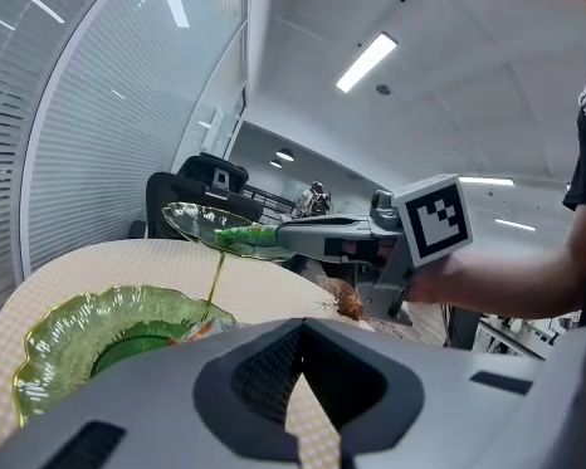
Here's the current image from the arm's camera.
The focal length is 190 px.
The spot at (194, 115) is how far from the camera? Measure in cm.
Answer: Approx. 124.9 centimeters.
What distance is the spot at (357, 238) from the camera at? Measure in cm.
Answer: Approx. 17.5 centimeters.
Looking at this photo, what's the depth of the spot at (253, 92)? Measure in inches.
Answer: Approx. 116.4 inches.
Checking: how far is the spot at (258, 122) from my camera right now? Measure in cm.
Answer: Approx. 330.3 centimeters.
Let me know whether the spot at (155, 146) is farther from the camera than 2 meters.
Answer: No.
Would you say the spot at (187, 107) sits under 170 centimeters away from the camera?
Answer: Yes.
